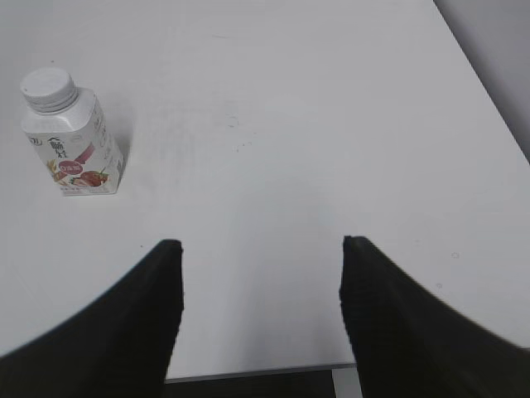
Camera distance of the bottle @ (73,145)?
36.1 cm, roughly.

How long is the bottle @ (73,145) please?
It's 13.5 cm long.

